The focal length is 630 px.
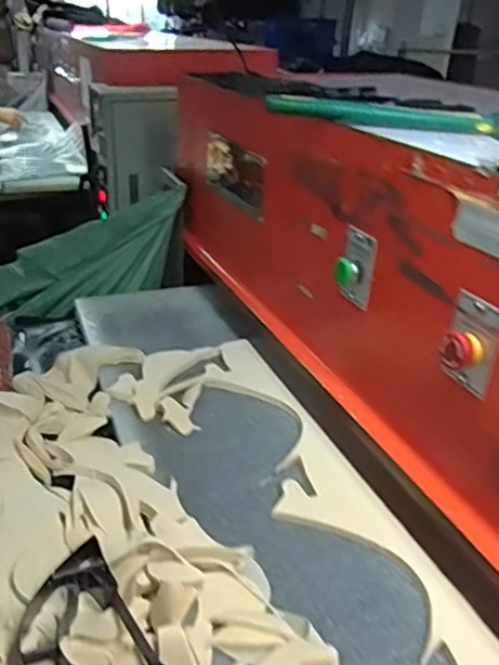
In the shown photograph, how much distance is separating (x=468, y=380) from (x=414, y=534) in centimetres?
20.4

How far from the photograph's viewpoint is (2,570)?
2.155 feet

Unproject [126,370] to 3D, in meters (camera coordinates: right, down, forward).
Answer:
(-0.206, 0.064, 1.036)

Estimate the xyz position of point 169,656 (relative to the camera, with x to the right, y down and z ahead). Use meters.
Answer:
(-0.074, 0.299, 0.563)

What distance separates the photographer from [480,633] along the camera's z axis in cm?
62.1

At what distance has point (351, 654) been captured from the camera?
0.597 m

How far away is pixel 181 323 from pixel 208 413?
12.37 inches

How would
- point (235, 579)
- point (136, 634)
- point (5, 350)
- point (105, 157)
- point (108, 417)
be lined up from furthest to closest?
point (105, 157), point (5, 350), point (108, 417), point (235, 579), point (136, 634)

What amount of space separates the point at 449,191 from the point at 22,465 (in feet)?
2.014

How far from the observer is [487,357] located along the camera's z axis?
61.0 centimetres

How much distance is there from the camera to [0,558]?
67.0 centimetres

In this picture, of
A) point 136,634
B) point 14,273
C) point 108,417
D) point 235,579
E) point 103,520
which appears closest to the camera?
point 136,634

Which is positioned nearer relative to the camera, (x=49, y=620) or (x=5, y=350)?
(x=49, y=620)

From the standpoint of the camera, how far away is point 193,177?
4.551 ft

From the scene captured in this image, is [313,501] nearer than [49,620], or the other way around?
[49,620]

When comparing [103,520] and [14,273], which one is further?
[14,273]

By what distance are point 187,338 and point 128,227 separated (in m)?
0.329

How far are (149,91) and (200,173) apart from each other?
15.86 inches

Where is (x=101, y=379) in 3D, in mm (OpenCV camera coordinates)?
(-247, 79, 1030)

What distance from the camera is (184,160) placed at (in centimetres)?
142.6

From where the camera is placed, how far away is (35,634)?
57.8 cm

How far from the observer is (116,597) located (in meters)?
0.626

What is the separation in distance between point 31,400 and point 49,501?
0.709ft
